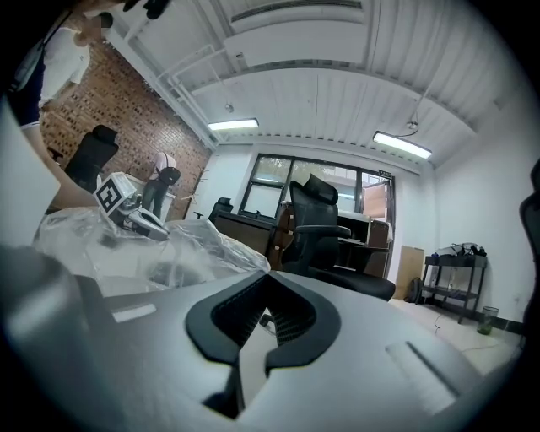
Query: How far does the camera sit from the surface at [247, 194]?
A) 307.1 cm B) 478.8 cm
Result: A
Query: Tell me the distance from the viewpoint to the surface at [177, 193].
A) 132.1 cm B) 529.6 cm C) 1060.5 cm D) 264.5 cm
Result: D
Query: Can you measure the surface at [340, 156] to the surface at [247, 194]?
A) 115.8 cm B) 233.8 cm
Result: B
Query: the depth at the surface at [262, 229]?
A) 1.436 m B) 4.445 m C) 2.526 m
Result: A
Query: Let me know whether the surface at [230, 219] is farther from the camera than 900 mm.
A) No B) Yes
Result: B
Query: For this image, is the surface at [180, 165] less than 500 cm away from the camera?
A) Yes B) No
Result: A
